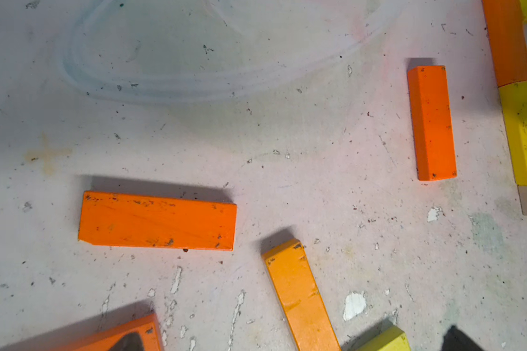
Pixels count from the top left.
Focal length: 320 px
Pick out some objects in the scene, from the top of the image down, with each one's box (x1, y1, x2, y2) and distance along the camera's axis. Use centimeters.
- colored chalk stick: [408, 66, 457, 180]; 26.0 cm
- orange wooden block: [79, 191, 237, 251]; 18.6 cm

